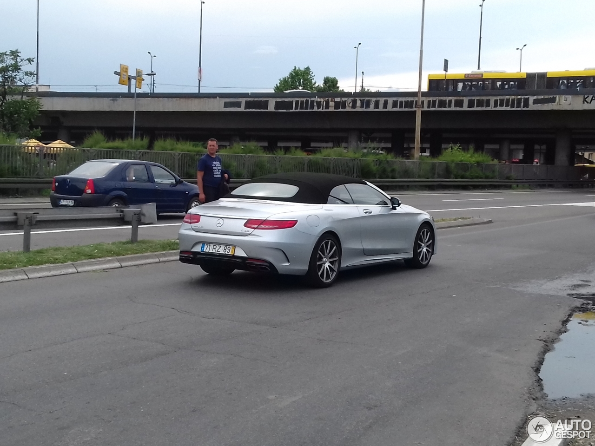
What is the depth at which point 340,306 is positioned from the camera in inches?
323

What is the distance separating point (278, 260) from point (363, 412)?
386 centimetres

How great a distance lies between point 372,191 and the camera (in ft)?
34.6

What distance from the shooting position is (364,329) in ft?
23.5

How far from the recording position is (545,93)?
4725cm

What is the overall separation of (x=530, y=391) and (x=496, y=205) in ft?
81.2

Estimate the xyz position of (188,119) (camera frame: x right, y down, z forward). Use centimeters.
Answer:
(-861, -825, 5734)

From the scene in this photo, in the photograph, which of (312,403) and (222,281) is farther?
(222,281)

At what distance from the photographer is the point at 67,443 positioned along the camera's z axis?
162 inches

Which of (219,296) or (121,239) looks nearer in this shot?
(219,296)

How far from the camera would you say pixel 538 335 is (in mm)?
7266

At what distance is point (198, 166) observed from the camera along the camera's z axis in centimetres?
1220

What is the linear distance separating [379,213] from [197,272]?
8.86 feet

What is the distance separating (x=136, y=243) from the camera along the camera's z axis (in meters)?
11.8

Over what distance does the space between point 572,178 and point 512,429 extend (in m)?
54.3

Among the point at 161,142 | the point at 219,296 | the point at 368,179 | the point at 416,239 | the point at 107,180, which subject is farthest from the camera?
the point at 368,179

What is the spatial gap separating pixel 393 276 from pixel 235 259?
292cm

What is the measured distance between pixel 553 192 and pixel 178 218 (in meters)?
31.2

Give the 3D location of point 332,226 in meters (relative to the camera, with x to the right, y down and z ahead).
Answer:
(0.44, 0.05, 9.14)

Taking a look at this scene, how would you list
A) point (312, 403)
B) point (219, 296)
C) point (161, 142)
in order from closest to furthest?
point (312, 403), point (219, 296), point (161, 142)

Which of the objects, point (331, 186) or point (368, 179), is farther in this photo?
point (368, 179)

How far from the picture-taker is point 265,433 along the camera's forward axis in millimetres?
4379

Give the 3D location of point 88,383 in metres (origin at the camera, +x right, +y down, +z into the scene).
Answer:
(-1.50, 1.15, 5.18)
